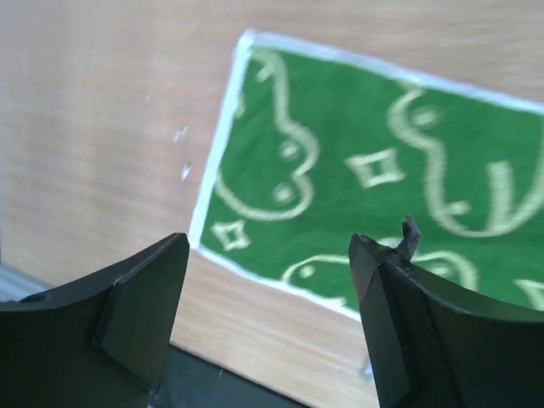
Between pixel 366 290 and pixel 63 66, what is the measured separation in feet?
1.565

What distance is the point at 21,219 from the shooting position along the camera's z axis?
0.500 m

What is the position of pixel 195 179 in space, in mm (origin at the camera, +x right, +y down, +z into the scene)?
(-88, -27, 373)

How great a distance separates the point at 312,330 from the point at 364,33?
0.287 meters

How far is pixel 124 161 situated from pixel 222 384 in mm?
295

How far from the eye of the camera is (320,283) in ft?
1.086

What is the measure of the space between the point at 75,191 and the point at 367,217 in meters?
0.384

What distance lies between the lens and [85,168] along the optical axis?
43.6 cm

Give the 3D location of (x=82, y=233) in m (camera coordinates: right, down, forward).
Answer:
(-0.263, 0.041, 0.454)

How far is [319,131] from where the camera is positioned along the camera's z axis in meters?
0.310

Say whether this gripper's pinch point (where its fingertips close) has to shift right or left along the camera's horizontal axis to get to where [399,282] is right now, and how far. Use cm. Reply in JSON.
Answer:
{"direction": "right", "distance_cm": 3.9}

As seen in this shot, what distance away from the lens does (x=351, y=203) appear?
1.011 feet

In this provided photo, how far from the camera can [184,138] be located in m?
0.370

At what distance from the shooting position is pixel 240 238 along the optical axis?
36.0 centimetres

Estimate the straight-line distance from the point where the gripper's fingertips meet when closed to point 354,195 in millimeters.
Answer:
177

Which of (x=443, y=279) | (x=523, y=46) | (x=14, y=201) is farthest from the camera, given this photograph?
(x=14, y=201)

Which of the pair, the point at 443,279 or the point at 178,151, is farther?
the point at 178,151

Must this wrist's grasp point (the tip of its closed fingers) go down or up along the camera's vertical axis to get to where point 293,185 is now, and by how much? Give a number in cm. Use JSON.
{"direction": "up", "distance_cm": 3.6}

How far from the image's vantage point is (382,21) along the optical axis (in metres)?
0.280

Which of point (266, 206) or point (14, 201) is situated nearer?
point (266, 206)

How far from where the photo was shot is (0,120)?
48.7 cm

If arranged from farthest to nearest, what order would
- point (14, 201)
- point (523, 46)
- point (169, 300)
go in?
point (14, 201), point (523, 46), point (169, 300)

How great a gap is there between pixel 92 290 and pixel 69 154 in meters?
0.435

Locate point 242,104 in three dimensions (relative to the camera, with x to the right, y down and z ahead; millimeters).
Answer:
(-31, -100, 337)

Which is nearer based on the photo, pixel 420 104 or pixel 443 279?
pixel 443 279

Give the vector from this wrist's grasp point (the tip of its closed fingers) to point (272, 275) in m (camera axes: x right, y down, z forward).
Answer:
(0.002, 0.058, 0.201)

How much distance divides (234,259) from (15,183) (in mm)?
378
